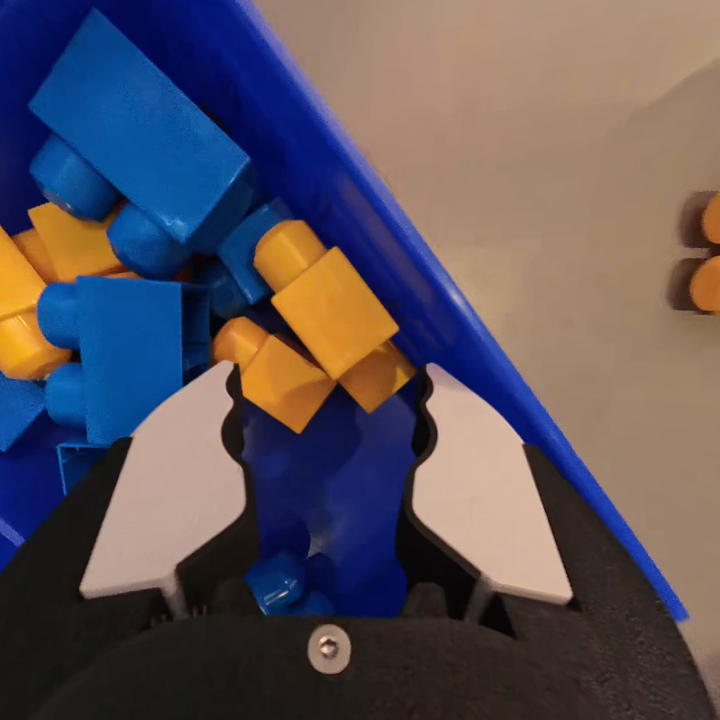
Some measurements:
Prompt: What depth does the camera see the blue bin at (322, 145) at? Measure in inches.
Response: Estimated at 4.1 in.

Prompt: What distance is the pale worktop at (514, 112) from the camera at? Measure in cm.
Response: 19.7 cm.

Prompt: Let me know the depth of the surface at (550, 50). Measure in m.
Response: About 0.194 m from the camera.

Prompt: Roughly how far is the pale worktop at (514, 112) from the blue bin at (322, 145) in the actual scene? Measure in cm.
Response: I get 14.0 cm.

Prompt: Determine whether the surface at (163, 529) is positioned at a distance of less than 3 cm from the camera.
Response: No

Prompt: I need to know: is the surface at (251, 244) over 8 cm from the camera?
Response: Yes

